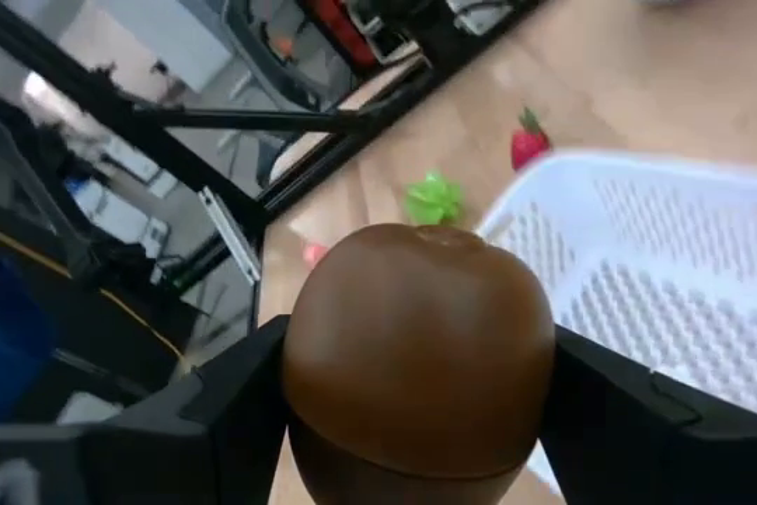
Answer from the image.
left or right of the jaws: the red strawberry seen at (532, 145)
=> Easy: right.
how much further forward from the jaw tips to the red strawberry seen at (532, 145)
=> Roughly 28.8 cm.
